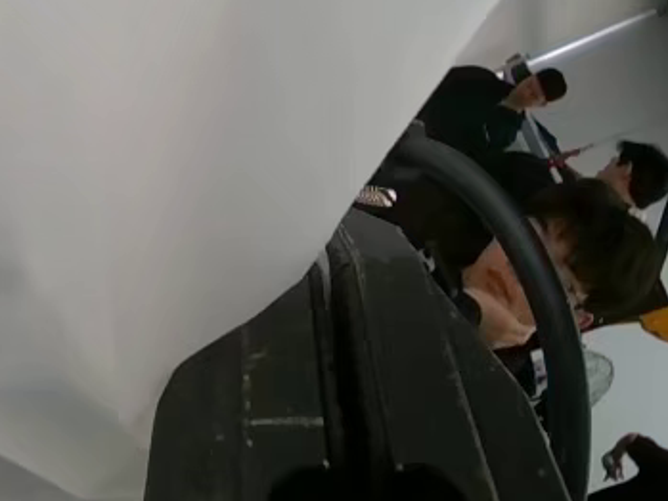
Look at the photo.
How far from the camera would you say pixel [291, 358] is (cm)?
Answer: 6.7 centimetres
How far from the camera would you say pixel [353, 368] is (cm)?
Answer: 6.7 centimetres
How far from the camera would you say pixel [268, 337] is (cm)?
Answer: 6.9 centimetres
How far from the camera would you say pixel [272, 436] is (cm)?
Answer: 6.1 centimetres
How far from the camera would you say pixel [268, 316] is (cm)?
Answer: 7.1 centimetres
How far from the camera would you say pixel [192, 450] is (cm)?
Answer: 6.1 centimetres
